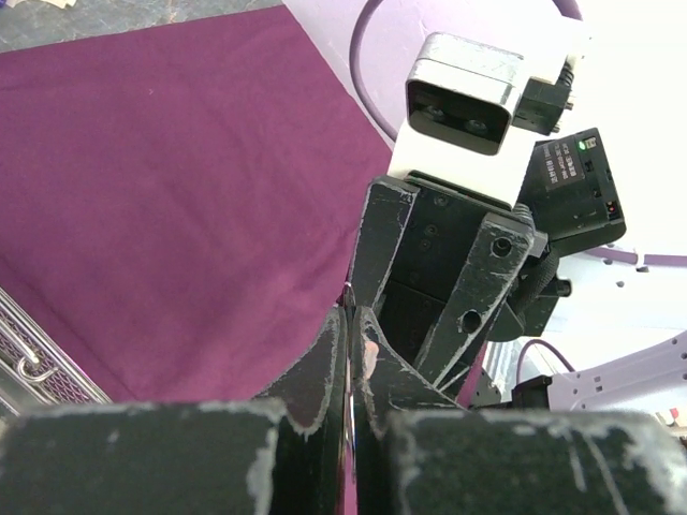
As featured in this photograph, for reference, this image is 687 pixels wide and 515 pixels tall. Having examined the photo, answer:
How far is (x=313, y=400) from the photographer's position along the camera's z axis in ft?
0.252

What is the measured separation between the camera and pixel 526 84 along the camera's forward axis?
0.167 m

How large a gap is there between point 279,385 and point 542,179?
8.79 inches

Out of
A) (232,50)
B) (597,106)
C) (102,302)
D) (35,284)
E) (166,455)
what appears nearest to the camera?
(166,455)

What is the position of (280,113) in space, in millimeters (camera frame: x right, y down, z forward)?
(-78, -181, 585)

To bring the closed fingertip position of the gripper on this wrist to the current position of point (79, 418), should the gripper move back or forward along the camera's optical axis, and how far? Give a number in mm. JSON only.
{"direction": "back", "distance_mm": 115}

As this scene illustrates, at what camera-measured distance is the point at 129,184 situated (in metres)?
0.404

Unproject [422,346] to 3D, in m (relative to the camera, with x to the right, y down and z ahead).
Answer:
(0.035, 0.039, 0.202)

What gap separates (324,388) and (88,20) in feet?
1.607

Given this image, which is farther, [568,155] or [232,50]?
[232,50]

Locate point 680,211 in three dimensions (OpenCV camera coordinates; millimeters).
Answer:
(493, -67, 659)

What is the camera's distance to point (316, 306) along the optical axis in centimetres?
50.8

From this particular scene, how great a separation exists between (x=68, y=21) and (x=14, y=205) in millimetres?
195

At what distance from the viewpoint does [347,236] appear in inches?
23.24

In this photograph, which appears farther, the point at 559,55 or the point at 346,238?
the point at 346,238

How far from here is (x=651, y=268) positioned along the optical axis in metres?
0.313

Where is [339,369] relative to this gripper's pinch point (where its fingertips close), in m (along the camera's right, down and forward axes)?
(-0.003, 0.004, -0.055)

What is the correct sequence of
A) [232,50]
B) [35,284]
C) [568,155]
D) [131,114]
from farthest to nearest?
[232,50] → [131,114] → [35,284] → [568,155]

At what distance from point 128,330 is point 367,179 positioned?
407 mm

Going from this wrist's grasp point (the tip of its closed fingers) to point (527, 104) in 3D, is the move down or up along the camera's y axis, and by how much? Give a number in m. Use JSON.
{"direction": "up", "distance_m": 0.077}

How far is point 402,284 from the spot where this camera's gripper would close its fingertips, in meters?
0.073

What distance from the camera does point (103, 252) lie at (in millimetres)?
368

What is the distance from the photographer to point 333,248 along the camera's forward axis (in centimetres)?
56.3

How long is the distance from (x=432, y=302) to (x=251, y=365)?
0.260m

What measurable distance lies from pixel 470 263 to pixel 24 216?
12.62 inches

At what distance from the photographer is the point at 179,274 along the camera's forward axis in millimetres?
408
